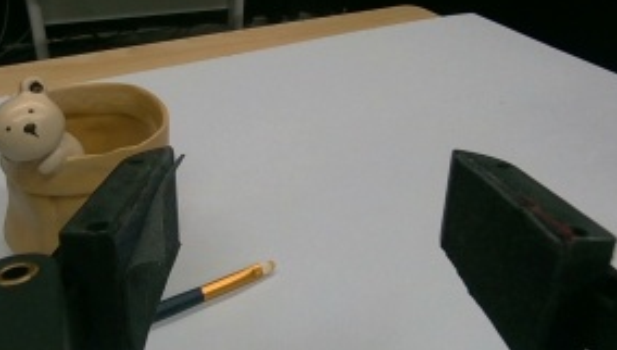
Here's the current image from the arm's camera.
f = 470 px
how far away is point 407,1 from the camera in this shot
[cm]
About 128.2 cm from the camera.
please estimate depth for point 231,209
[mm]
The depth is 290 mm.
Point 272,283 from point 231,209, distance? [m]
Approximately 0.060 m.
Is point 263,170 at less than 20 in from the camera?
yes
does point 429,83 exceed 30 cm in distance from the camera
yes
